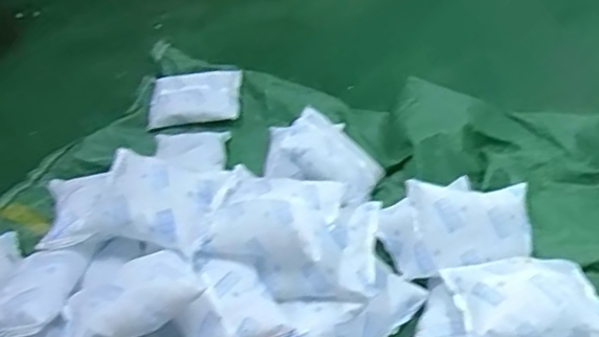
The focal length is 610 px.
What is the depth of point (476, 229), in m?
0.698
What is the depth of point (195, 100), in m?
1.020
